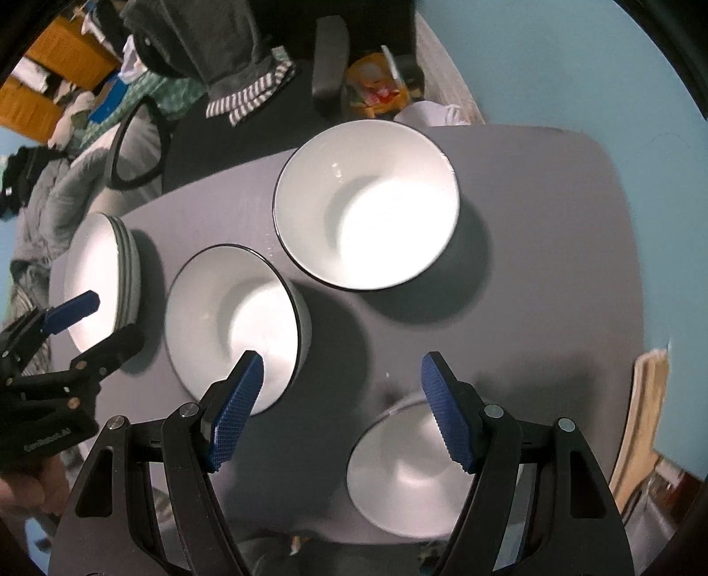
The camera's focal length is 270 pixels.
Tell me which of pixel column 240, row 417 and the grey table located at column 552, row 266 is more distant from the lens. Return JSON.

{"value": "grey table located at column 552, row 266"}

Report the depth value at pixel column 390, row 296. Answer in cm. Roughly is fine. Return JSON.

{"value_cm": 19}

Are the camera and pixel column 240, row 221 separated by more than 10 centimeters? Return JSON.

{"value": true}

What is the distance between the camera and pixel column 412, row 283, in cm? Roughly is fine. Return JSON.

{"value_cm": 19}

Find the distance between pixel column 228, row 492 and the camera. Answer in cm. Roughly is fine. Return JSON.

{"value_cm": 21}

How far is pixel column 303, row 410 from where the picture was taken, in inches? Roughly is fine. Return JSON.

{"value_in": 8}

